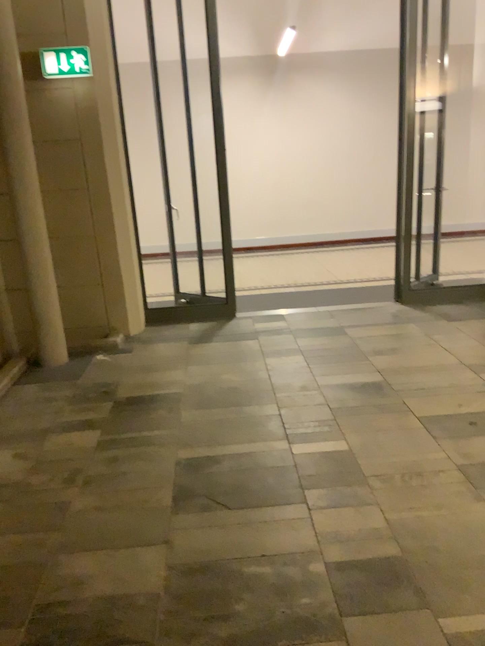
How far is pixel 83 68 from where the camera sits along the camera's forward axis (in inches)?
163

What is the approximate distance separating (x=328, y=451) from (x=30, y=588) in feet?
4.84

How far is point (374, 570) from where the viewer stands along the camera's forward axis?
6.39 ft

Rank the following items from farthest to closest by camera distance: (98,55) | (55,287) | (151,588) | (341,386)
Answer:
1. (55,287)
2. (98,55)
3. (341,386)
4. (151,588)

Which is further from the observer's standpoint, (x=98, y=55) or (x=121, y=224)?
(x=121, y=224)

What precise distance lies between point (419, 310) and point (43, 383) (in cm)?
327

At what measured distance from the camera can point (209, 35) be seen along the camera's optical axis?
4.52 metres

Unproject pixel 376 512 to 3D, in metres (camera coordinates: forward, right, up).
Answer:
(2.25, 0.57, -0.82)

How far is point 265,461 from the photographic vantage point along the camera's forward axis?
8.84 feet

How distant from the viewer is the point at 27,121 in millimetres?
4230

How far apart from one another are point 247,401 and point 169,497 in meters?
1.04

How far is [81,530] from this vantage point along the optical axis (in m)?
2.25

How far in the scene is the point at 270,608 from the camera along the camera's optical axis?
1.82 metres

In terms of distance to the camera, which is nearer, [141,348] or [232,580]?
[232,580]

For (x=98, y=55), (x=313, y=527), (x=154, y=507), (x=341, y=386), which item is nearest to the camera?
(x=313, y=527)

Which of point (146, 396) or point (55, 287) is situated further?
point (55, 287)

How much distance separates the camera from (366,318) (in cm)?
478

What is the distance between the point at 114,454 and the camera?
9.30ft

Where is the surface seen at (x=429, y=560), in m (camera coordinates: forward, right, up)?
(1.98, 0.69, -0.90)

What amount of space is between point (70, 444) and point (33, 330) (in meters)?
1.93

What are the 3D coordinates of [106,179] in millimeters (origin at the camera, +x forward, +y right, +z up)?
(4473, -1127, 1139)

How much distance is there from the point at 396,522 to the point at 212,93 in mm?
3827

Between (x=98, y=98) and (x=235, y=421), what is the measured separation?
284 centimetres
